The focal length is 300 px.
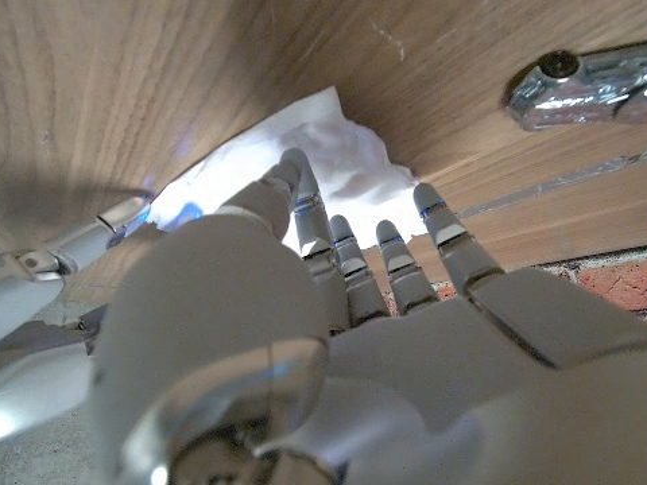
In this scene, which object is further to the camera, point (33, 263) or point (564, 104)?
point (33, 263)

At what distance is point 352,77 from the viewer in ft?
0.409

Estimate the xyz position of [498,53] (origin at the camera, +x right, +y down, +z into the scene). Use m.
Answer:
(0.067, -0.067, 0.115)

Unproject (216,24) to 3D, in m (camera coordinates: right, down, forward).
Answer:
(-0.036, -0.068, 0.104)

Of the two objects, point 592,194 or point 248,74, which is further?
point 592,194

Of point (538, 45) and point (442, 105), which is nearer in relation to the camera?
point (538, 45)

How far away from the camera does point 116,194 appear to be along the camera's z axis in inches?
8.35

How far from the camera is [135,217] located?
0.201m

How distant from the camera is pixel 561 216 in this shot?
265 mm

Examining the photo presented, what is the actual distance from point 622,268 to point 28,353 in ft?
1.858

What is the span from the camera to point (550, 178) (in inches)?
8.00

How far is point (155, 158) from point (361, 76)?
12.3cm

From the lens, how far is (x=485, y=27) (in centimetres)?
10.6

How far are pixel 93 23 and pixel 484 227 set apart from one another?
0.300 metres

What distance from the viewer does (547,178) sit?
0.666ft

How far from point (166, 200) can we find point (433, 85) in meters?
0.178

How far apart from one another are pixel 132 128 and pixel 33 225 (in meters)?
0.191

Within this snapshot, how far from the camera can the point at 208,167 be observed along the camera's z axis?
171 mm

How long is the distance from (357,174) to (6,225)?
0.986 feet

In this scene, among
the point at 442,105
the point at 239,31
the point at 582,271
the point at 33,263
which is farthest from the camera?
the point at 582,271

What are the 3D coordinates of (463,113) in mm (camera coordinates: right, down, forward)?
(67, -57, 144)

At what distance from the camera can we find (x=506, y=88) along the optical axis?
0.131 meters

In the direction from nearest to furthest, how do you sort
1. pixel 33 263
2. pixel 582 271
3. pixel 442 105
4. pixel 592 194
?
pixel 442 105 < pixel 33 263 < pixel 592 194 < pixel 582 271
